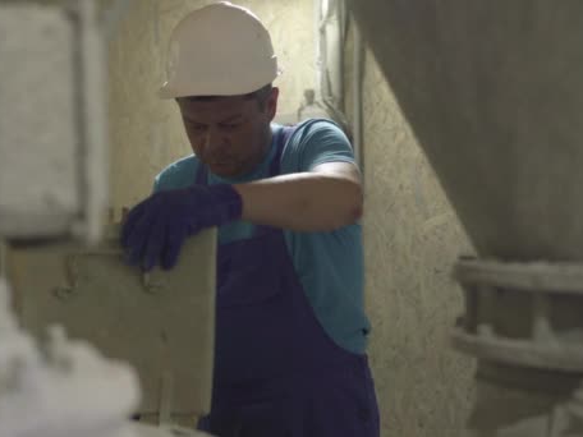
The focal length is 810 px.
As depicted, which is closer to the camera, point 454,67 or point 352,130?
point 454,67

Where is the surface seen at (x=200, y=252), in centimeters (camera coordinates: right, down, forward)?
(-15, 6, 137)

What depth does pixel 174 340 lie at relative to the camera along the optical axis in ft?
4.49

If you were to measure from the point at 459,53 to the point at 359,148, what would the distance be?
1.63 metres

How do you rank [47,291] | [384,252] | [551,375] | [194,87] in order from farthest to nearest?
[384,252], [194,87], [47,291], [551,375]

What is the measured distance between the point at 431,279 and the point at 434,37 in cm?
152

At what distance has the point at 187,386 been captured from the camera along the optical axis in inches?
54.3

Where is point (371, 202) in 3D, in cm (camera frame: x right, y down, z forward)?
(27, -5, 276)

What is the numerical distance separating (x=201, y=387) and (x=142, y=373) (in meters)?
0.10

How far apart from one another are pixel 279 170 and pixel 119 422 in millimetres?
1180

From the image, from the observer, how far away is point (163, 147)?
3009mm

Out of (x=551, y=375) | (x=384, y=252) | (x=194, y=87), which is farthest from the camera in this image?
(x=384, y=252)

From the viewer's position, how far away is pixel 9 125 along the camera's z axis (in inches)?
24.3

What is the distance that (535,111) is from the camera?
1.08m

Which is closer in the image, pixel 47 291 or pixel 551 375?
pixel 551 375

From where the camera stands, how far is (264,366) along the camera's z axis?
1.68m

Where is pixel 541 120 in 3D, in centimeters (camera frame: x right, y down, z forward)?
(33, -13, 108)

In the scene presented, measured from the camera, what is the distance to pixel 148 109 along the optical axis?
3.01m

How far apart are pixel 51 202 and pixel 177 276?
0.75m

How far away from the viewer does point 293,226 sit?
4.87 ft

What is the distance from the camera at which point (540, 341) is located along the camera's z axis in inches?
42.1

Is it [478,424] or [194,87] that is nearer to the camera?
[478,424]

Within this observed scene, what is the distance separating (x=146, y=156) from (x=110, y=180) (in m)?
0.16
